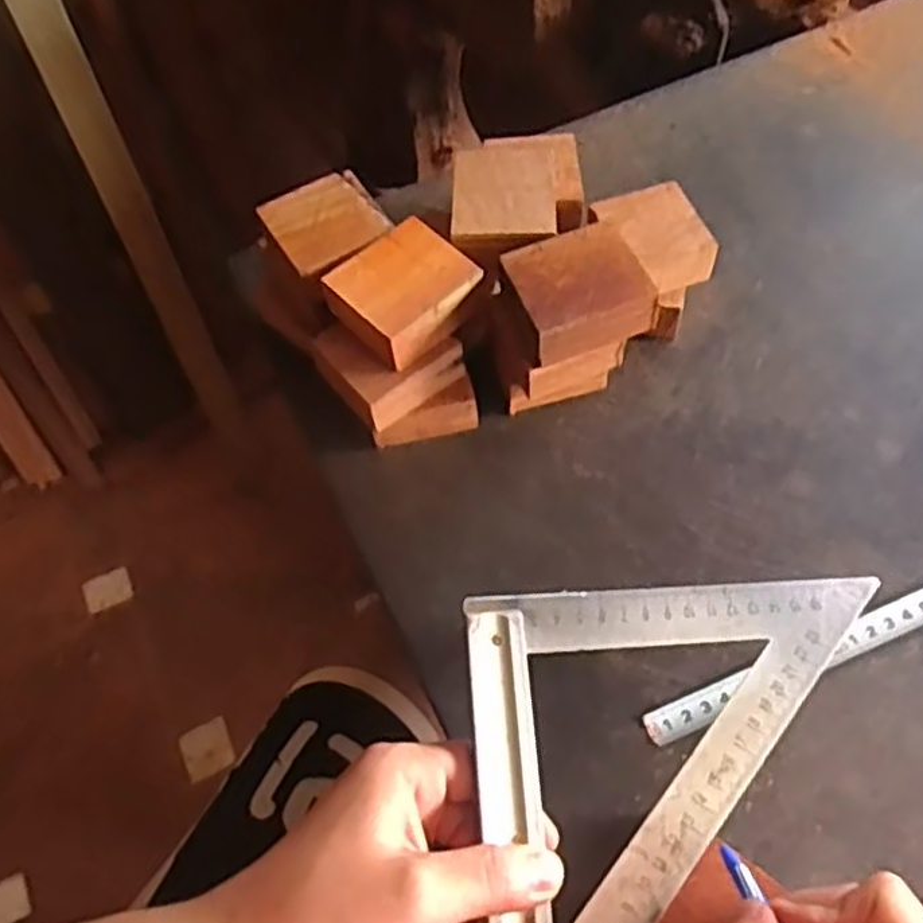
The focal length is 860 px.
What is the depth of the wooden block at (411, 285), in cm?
43.8
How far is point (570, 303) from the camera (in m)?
0.423
